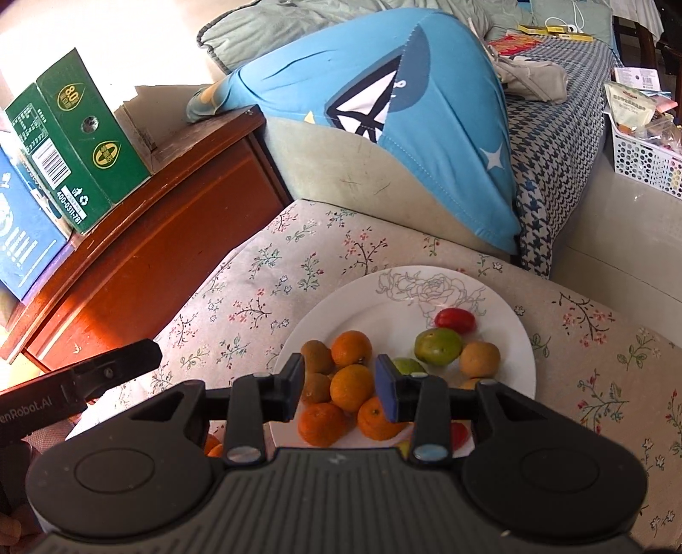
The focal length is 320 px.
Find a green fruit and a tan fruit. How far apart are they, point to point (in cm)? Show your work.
Green fruit: at (439, 346), depth ~ 20.5 cm
Tan fruit: at (480, 359), depth ~ 18.6 cm
Offset in the image plane ~ 2.3 cm
Depth offset = 20.5 - 18.6 = 1.9 cm
Straight-line distance = sqrt(offset in the image plane**2 + depth offset**2) = sqrt(2.3**2 + 1.9**2) = 3.0 cm
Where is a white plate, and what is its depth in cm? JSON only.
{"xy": [490, 294], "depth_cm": 22.7}
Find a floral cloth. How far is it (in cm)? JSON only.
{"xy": [264, 273], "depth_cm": 37.7}
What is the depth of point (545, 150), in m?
0.326
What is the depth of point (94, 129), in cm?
23.6
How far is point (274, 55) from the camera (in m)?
0.279
